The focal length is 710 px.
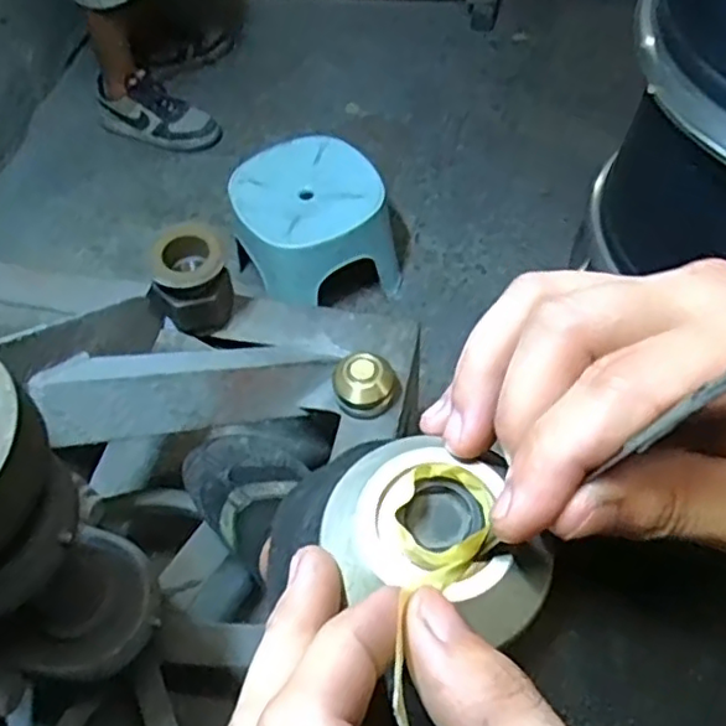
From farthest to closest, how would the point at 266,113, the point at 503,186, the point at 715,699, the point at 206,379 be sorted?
the point at 266,113 > the point at 503,186 > the point at 206,379 > the point at 715,699

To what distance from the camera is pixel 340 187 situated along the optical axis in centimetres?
101.4

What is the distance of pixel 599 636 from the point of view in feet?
0.647

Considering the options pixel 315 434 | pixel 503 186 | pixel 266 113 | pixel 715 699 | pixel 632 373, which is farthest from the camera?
pixel 266 113

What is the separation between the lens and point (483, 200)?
1196 millimetres

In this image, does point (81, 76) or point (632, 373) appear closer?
point (632, 373)

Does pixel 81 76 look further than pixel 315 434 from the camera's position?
Yes

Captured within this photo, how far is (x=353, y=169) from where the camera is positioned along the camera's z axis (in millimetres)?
1026

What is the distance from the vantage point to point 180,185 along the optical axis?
4.167 feet

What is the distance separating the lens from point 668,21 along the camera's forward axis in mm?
629

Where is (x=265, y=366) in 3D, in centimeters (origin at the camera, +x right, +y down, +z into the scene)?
(-9.6, 0.3, 70.0)

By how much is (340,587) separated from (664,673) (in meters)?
0.103

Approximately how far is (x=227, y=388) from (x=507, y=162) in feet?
2.531

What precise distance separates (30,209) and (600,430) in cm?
135.7

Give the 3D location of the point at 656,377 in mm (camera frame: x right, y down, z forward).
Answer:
(63, 3, 152)

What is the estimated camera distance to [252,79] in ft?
4.582

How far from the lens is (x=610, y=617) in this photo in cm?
19.9

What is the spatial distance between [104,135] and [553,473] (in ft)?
4.399

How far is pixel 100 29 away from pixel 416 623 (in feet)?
4.274

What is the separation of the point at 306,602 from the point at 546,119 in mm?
1274

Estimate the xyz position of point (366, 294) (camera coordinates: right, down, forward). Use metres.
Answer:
(0.005, -0.107, 1.103)

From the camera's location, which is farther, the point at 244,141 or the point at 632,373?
the point at 244,141

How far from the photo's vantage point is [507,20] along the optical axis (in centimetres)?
141.0
